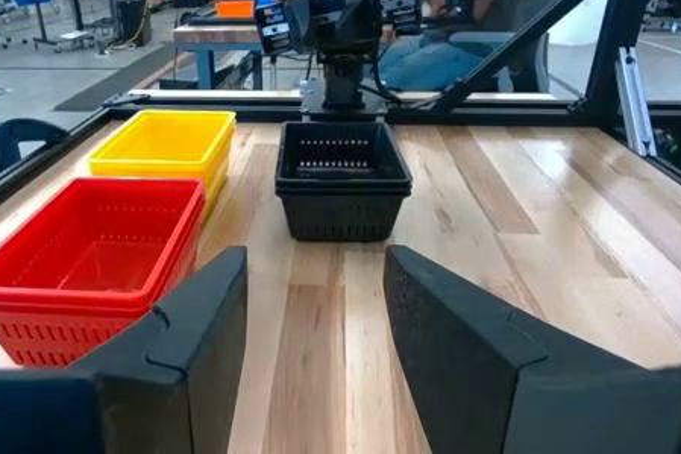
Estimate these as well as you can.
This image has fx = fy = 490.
The distance from the fingertips to the baskets at <94, 249> is 34.1 centimeters.
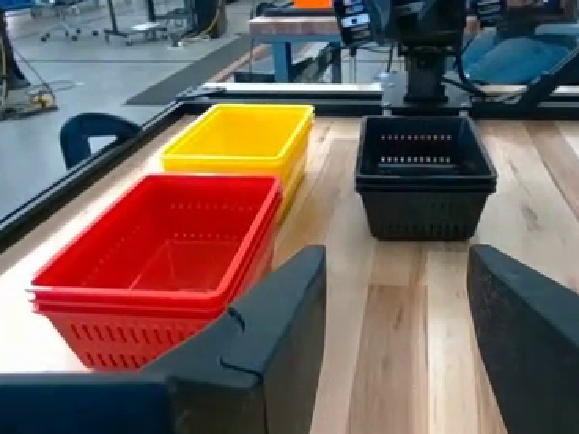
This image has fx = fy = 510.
The distance from the fingertips to the red basket at <167, 264> is 32.7 centimeters.
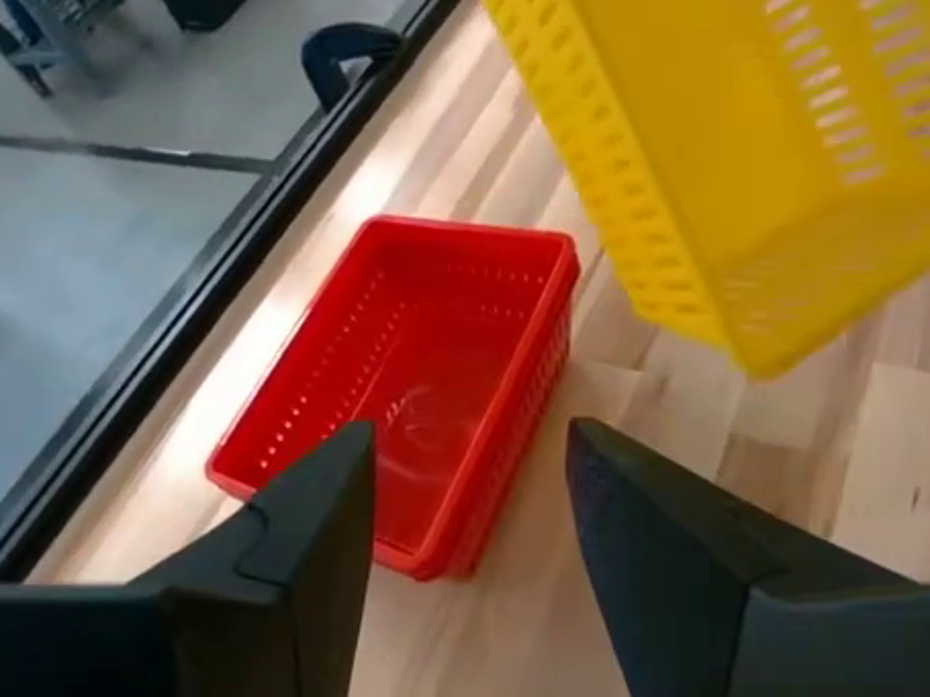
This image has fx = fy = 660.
The distance from the fingertips to the held basket at <761, 148> is 20.5 centimeters.
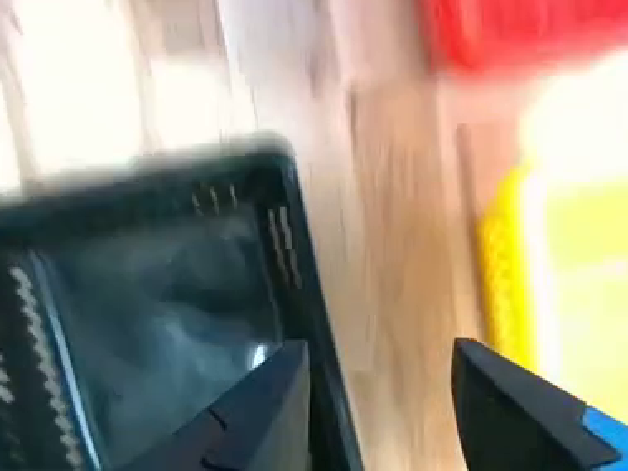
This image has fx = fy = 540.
The distance from the fingertips to the black baskets at <110, 335> is 14.3 centimeters.
